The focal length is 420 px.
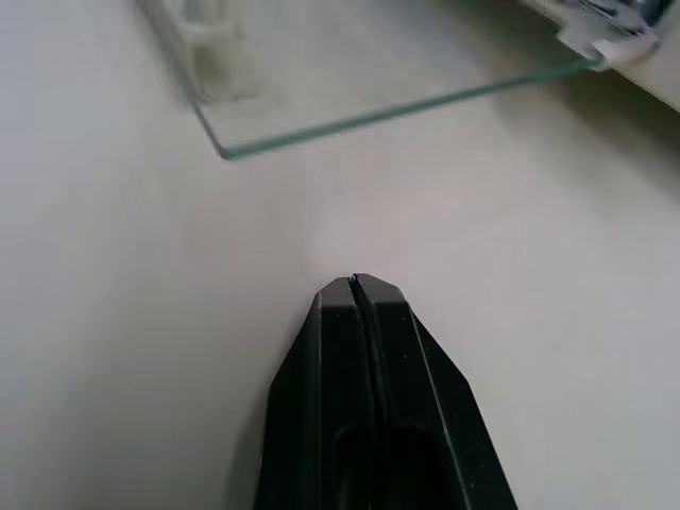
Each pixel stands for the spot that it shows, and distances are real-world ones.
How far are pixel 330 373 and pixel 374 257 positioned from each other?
0.049 m

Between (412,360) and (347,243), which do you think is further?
(347,243)

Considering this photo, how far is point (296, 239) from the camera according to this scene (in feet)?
0.353

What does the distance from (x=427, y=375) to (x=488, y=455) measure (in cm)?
1.3

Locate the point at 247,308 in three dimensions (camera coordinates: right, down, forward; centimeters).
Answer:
(-2.0, 1.2, 9.6)

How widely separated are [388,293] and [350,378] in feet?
0.073

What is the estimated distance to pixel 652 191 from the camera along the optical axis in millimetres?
135

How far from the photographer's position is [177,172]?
0.383 ft

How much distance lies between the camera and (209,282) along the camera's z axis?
0.099 metres

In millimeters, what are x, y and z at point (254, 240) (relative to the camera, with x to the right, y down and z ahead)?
(-20, -4, 107)

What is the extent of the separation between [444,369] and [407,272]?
4.1 centimetres

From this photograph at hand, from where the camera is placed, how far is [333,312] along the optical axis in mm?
73

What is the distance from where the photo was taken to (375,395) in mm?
61

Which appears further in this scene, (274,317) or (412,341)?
(274,317)

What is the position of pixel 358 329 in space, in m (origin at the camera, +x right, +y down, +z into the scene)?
(0.004, 0.013, 0.070)

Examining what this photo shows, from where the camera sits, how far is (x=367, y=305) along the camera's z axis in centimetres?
7.5

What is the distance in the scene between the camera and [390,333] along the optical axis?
6.9cm

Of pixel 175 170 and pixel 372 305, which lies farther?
pixel 175 170

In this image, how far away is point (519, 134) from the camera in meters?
0.141

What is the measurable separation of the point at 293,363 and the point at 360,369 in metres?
0.011

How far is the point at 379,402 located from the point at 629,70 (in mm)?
134
